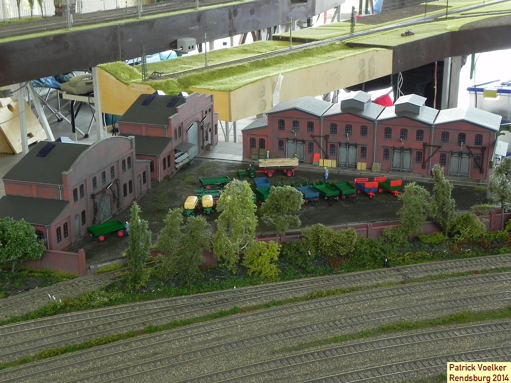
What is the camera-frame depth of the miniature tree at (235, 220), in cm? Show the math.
Edges: (243, 180), (232, 272)
True size across the line of sight ≈ 12.0 cm
Size in the image = √((243 − 232)² + (272 − 180)²) = 93 px
Focal length ≈ 860 px
Distance = focal length × true size ÷ size in the image = 860 × 12.0 ÷ 93 = 111.0 cm
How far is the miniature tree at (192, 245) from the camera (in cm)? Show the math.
Edges: (201, 216), (184, 284)
True size across the line of sight ≈ 9.0 cm
Size in the image = √((201 − 184)² + (284 − 216)²) = 70 px
Distance = focal length × true size ÷ size in the image = 860 × 9.0 ÷ 70 = 110.6 cm
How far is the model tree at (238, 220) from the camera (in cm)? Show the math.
Edges: (243, 180), (232, 272)
True size across the line of sight ≈ 12.0 cm
Size in the image = √((243 − 232)² + (272 − 180)²) = 93 px
Distance = focal length × true size ÷ size in the image = 860 × 12.0 ÷ 93 = 111.0 cm
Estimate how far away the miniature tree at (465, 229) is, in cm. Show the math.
Edges: (450, 239), (483, 222)
True size across the line of sight ≈ 5.3 cm
Size in the image = √((483 − 450)² + (239 − 222)²) = 37 px
Distance = focal length × true size ÷ size in the image = 860 × 5.3 ÷ 37 = 123.2 cm
